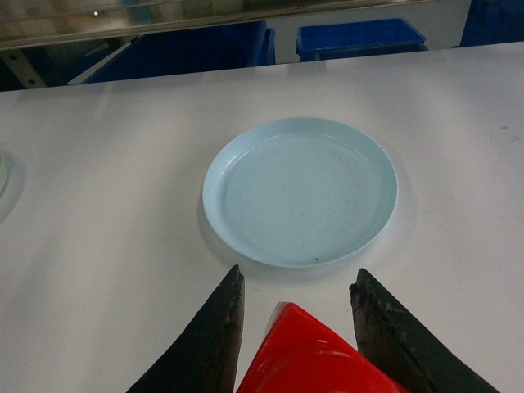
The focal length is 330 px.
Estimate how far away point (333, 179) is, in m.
0.338
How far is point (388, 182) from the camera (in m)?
0.318
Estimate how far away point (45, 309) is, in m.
0.291
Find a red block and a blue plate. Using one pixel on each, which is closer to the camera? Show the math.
Red block: pixel (307, 356), depth ≈ 6.7 cm
Blue plate: pixel (300, 199), depth ≈ 32.7 cm
Depths: 6.7 < 32.7
Closer: red block
